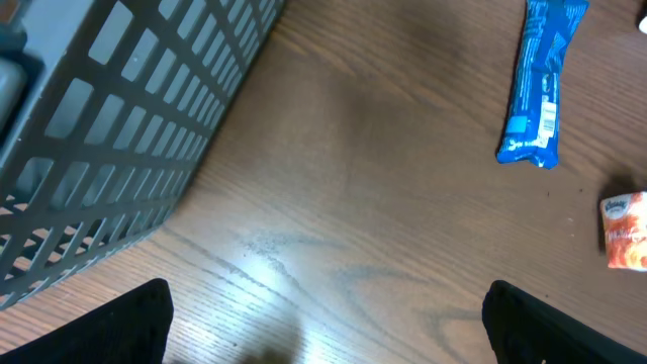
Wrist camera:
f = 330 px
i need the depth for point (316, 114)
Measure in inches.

Roughly 14.9 in from the viewpoint.

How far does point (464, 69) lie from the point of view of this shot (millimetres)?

That's 380 mm.

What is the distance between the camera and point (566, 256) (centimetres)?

Depth: 37.2 cm.

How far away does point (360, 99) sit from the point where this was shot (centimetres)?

Depth: 37.8 cm.

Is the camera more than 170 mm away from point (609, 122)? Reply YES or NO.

YES

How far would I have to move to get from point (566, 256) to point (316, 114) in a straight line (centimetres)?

They're about 32.9 cm apart.

